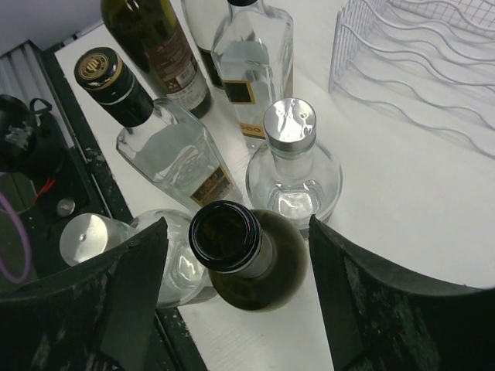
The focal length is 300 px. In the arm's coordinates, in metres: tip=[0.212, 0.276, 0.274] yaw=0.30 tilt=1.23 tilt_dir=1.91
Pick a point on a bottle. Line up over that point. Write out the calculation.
Bottle: pixel (145, 27)
Where the gripper would land: (237, 227)
Offset right in the image ≈ -0.110 m
Offset up in the image ≈ 0.231 m
Image right, in the arm's axes = (cos(yaw), sin(yaw)) = (cos(0.30), sin(0.30)) = (0.955, 0.296)
Image up, in the arm's axes = (-sin(yaw), cos(yaw)) = (-0.296, 0.955)
Move = offset right * image right + offset up * image up = -0.110 * (0.955, 0.296) + 0.231 * (-0.296, 0.955) = (-0.173, 0.188) m
Target = tip + move = (0.212, 0.276) + (-0.173, 0.188) = (0.039, 0.464) m
Distance to move = sqrt((-0.173)^2 + 0.188^2) = 0.255 m
Lined up before moving (within 0.02 m)? 0.255 >= 0.02, so no
